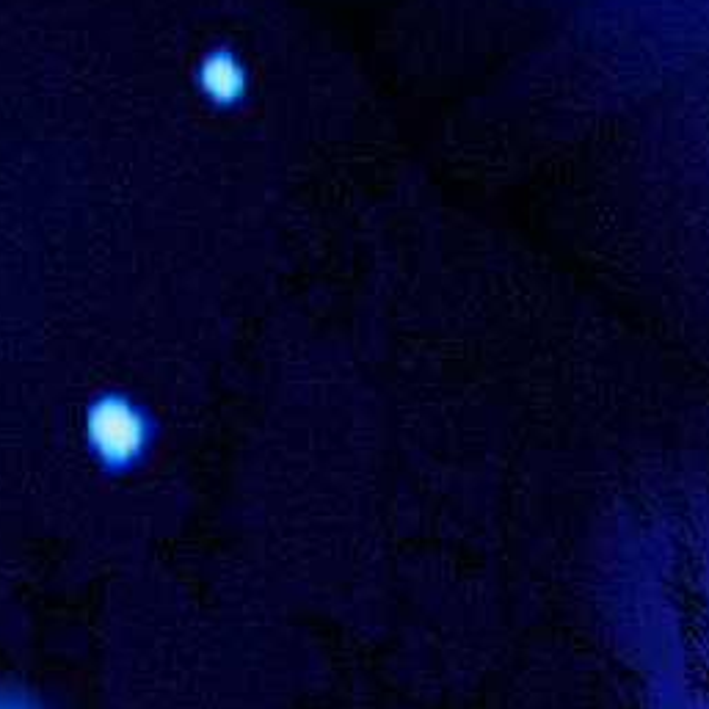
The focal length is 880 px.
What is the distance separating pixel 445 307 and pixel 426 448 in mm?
916

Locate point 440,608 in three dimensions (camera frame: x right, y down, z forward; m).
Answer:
(0.24, 0.80, 3.14)

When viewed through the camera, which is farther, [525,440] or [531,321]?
[531,321]

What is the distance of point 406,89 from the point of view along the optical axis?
503 cm

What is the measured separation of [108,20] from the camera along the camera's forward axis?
3.38 meters

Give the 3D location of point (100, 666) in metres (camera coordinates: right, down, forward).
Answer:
(-0.60, 0.71, 2.09)

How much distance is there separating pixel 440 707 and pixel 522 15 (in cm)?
335

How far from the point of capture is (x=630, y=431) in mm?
5031

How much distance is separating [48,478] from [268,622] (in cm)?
75

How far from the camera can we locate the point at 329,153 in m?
4.20

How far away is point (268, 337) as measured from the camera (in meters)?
3.15

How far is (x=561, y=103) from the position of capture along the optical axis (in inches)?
181

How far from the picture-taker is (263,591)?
8.47 feet

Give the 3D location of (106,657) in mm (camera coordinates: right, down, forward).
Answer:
(-593, 699, 2111)

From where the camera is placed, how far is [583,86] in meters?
4.54

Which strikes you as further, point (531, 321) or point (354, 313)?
point (531, 321)

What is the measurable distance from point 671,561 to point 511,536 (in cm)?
124

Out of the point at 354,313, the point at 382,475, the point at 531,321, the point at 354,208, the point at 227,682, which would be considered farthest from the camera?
the point at 531,321

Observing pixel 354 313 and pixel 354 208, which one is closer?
pixel 354 313

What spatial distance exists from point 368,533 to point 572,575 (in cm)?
117

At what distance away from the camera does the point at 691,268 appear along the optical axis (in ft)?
18.6

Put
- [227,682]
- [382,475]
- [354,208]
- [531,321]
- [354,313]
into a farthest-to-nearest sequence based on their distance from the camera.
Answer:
1. [531,321]
2. [354,208]
3. [354,313]
4. [382,475]
5. [227,682]

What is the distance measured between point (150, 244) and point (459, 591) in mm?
1575
